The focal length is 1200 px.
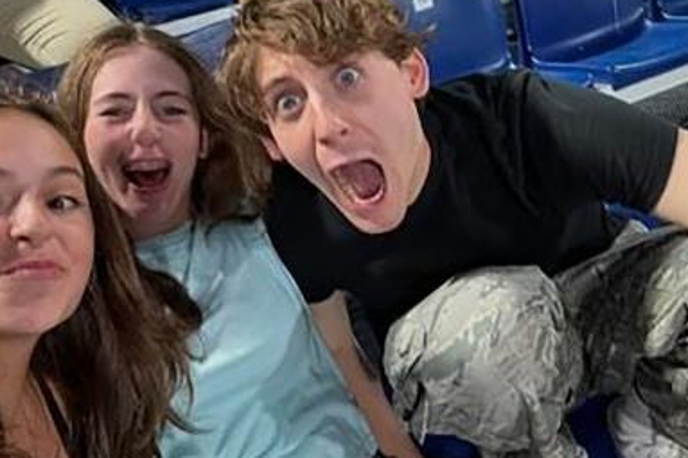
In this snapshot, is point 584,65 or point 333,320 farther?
point 584,65

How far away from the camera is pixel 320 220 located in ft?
3.86

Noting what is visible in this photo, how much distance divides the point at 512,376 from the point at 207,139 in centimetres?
37

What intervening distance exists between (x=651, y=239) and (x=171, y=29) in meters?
1.50

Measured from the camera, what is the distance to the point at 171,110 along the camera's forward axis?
117 centimetres

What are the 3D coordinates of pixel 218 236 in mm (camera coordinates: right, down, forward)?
(-126, 7, 1197)

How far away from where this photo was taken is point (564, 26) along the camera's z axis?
8.46ft

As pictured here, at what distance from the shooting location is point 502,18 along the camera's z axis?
8.02ft

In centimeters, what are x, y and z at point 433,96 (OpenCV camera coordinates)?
(9, -14, 122)

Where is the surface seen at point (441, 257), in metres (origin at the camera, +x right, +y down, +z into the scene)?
(0.09, 0.03, 1.17)

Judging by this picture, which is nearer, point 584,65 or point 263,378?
point 263,378

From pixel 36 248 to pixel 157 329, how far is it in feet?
0.75

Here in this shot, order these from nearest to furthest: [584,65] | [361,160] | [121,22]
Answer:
[361,160] < [121,22] < [584,65]

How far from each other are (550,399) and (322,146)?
305 millimetres

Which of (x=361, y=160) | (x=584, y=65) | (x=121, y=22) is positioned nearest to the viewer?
(x=361, y=160)

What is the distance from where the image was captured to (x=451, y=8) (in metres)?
2.37

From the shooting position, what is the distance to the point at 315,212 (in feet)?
3.86

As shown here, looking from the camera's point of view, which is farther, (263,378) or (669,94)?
(669,94)

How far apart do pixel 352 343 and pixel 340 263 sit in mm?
121

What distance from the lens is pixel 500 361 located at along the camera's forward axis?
105 centimetres

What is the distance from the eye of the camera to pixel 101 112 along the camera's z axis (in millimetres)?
1153

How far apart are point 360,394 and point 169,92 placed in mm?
375

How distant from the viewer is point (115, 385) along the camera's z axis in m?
1.04
